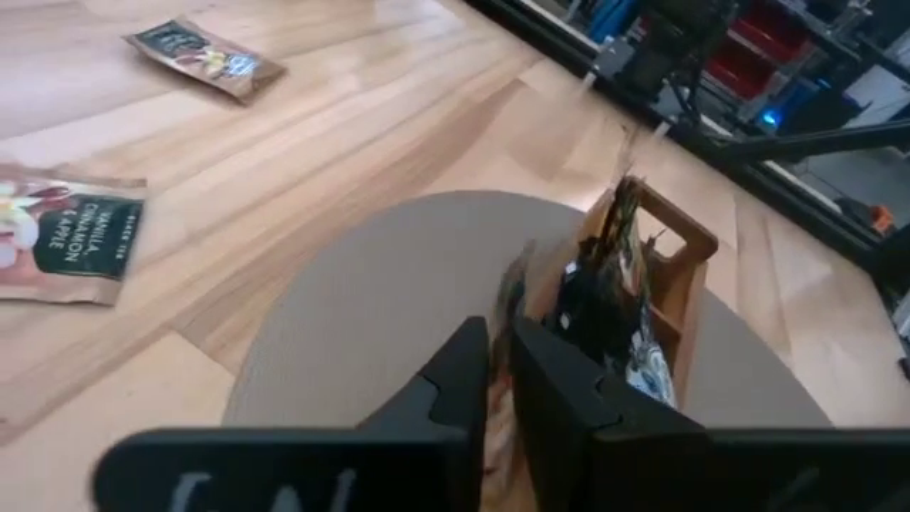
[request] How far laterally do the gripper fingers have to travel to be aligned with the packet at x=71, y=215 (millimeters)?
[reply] left 168 mm
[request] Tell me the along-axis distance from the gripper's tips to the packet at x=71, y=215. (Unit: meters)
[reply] 0.08 m
